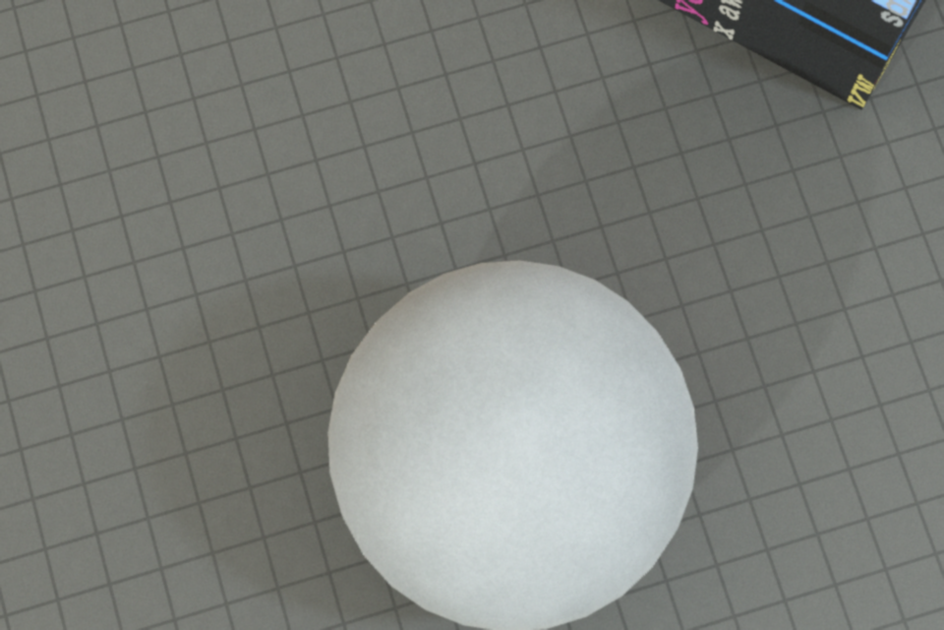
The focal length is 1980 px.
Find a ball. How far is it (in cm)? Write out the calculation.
Location: (512, 446)
Endpoints: (387, 312), (637, 580)
Apparent size = √((637 - 387)² + (580 - 312)²) = 367 px
Physical size ≈ 6.4 cm
Distance from the camera = focal length × physical size / apparent size = 1980 × 6.4 / 367 = 34.5 cm
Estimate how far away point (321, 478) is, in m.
0.39
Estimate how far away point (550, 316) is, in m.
0.34
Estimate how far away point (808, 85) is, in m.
0.41
